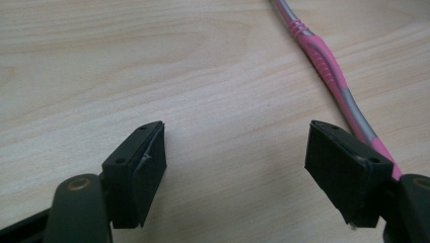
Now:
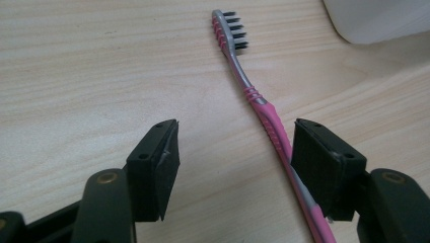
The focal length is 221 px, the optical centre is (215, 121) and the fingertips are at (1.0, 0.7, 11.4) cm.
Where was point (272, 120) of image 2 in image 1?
[322, 51]
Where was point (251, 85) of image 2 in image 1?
[296, 18]
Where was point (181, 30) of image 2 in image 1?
out of view
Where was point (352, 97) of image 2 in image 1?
[400, 39]
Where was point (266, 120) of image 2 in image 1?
[315, 52]
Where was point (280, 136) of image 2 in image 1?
[332, 67]
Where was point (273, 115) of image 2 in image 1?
[322, 47]
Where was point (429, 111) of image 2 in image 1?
out of view
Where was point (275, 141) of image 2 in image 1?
[326, 73]
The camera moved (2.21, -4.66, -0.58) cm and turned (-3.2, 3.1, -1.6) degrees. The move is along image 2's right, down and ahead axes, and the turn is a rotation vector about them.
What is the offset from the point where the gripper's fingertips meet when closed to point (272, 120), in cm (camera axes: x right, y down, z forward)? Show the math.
In image 1: (322, 51)
Lens distortion: small
Without the rotation = (322, 51) rotated by (3.2, -3.1, 1.6) degrees = (312, 42)
Parallax in y = 42 - 120 = -78 px
Pixels from centre = 42 - 121 = -79 px
Depth = (focal length * move down - pixels from centre * move ahead) / parallax = (221 * (-4.66) - (-79) * (-0.58)) / (-78) = (-1029.86 - 45.82) / (-78) = -1075.68 / (-78) = 13.8 cm
Right of the camera = (x - centre x) * depth / focal length = (272 - 215) * 13.8 / 221 = 3.6 cm
Down from the camera = (y - centre y) * depth / focal length = (120 - 121) * 13.8 / 221 = -0.1 cm
From the fingertips = (right, down, depth) - fingertips = (3.6, -0.1, 13.8) - (1.0, 0.7, 11.4) = (2.6, -0.8, 2.4) cm
Is that point where the fingertips would close? no
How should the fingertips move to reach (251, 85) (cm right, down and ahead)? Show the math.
In image 1: (296, 18)
Lens distortion: small
Without the rotation = (296, 18) rotated by (3.2, -3.1, 1.6) degrees = (288, 7)
Parallax in y = 7 - 85 = -78 px
Pixels from centre = 7 - 121 = -114 px
Depth = (focal length * move down - pixels from centre * move ahead) / parallax = (221 * (-4.66) - (-114) * (-0.58)) / (-78) = (-1029.86 - 66.12) / (-78) = -1095.98 / (-78) = 14.1 cm
Right of the camera = (x - centre x) * depth / focal length = (251 - 215) * 14.1 / 221 = 2.3 cm
Down from the camera = (y - centre y) * depth / focal length = (85 - 121) * 14.1 / 221 = -2.3 cm
From the fingertips = (right, down, depth) - fingertips = (2.3, -2.3, 14.1) - (1.0, 0.7, 11.4) = (1.3, -3.0, 2.7) cm
Is that point where the fingertips would close? no
